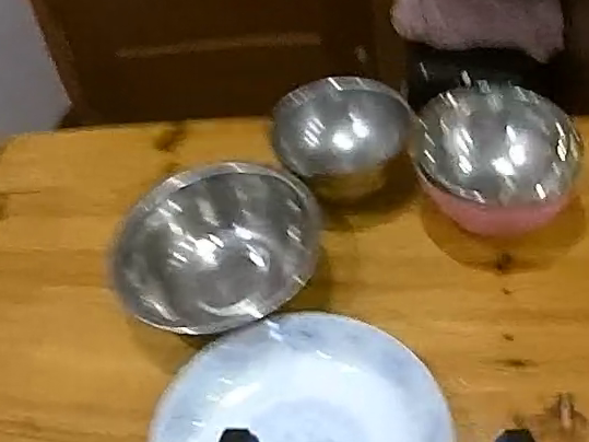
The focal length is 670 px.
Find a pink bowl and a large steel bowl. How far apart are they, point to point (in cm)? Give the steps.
Pink bowl: pixel (496, 222), depth ≈ 44.8 cm
Large steel bowl: pixel (496, 153), depth ≈ 49.3 cm
Difference across the image ≈ 5.6 cm
Depth difference = 49.3 − 44.8 = 4.5 cm
Total distance = √(difference across the image² + depth difference²) = √(5.6² + 4.5²) = 7.2 cm
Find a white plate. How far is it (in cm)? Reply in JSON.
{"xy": [351, 419], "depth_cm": 40.4}
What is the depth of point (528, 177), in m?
0.48
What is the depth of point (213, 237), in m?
0.50
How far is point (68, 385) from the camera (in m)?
0.44
